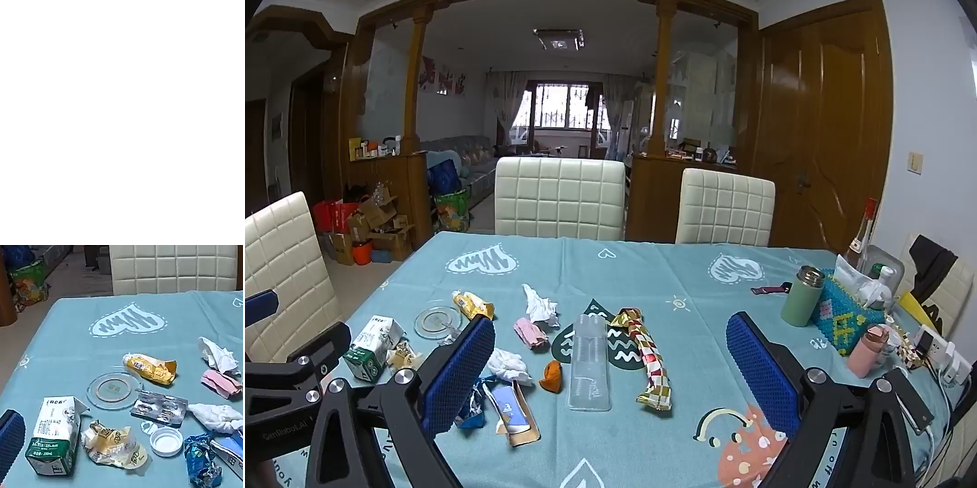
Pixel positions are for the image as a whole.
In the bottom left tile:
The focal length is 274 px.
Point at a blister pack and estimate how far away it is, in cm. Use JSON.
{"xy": [159, 407], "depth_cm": 36.9}
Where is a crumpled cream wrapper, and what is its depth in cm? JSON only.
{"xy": [112, 444], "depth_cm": 29.9}
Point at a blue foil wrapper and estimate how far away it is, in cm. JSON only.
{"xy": [203, 464], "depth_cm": 25.0}
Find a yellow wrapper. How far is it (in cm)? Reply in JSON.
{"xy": [150, 369], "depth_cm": 42.0}
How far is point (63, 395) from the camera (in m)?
0.407
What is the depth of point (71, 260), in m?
3.995
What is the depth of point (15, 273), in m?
2.459
